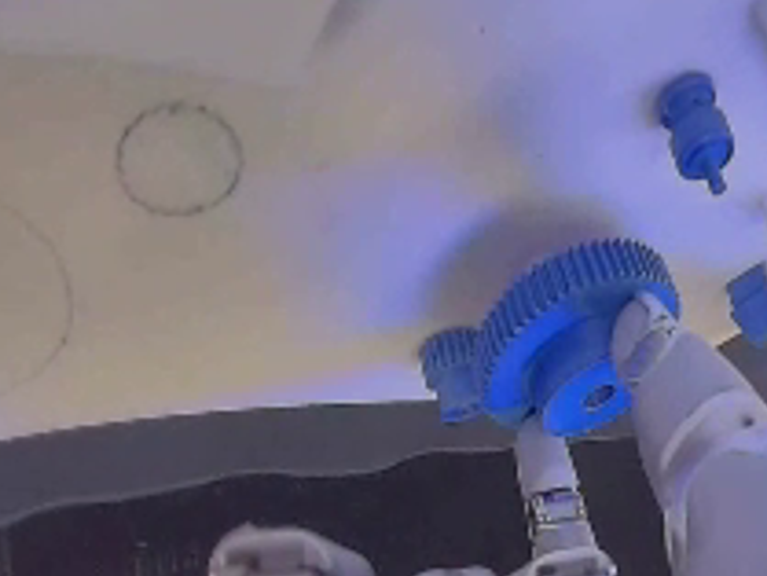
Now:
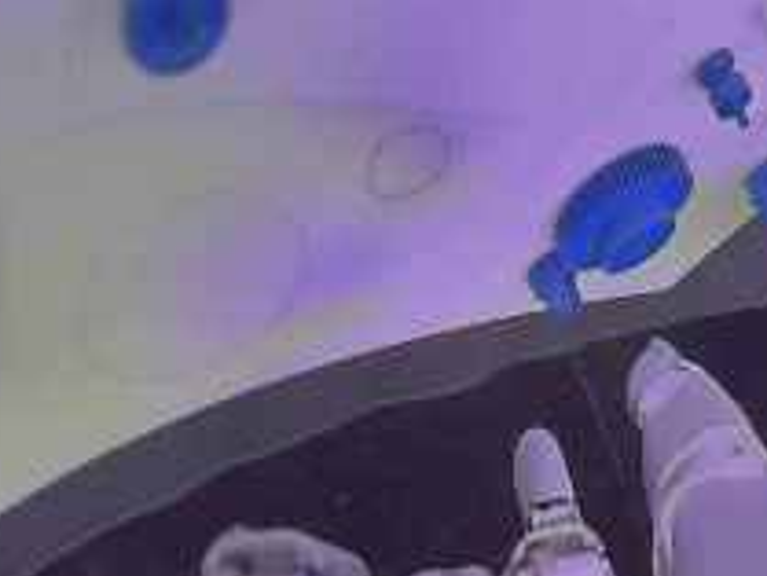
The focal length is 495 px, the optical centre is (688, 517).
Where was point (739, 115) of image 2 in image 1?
[712, 176]
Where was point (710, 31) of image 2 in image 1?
[688, 35]
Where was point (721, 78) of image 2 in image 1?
[690, 113]
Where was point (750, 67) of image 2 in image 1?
[738, 110]
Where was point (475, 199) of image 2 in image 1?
[314, 239]
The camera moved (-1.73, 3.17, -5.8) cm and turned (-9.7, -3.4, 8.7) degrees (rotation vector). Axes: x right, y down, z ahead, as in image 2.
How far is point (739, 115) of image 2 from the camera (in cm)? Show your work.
Same point in image 1: (712, 176)
Lens distortion: too large to triangulate
Depth by eye ~ 14.6 cm
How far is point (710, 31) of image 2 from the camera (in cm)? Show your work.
Same point in image 1: (688, 35)
Lens distortion: too large to triangulate
Depth by eye ~ 12.5 cm
